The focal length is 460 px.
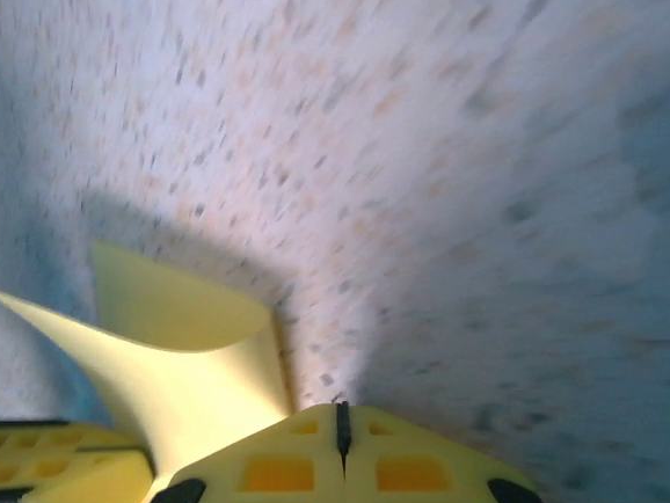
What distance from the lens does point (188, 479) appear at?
0.207 ft

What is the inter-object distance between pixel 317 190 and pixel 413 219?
2.2cm

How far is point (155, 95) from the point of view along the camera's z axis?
11.7 centimetres

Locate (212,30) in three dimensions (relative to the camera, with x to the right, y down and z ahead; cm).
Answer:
(-2.7, -4.8, 10.0)

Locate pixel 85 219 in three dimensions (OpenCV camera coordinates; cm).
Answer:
(-8.5, -1.1, 15.5)

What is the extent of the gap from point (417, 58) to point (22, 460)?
0.547 feet

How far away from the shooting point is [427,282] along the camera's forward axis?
80mm

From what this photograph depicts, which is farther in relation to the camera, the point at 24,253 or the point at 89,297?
the point at 24,253

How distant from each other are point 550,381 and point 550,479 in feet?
0.06

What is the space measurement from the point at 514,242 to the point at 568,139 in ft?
0.05

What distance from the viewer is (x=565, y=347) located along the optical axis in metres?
0.07

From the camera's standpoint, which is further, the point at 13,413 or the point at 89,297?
the point at 13,413

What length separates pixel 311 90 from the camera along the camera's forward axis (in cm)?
8.7

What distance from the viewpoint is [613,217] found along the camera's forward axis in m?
0.06

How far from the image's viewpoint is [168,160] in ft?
0.39

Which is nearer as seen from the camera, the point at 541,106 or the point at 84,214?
the point at 541,106

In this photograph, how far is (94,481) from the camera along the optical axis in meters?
0.14
